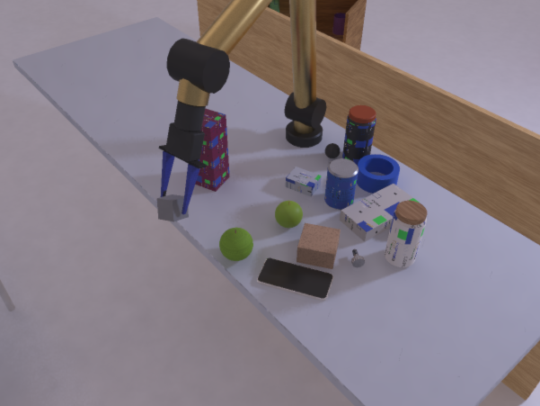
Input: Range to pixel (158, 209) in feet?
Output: roughly 3.6 ft
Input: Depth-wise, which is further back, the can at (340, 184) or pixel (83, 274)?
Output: pixel (83, 274)
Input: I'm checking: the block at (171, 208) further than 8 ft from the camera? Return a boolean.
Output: false
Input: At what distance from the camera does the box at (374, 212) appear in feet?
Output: roughly 4.1 ft
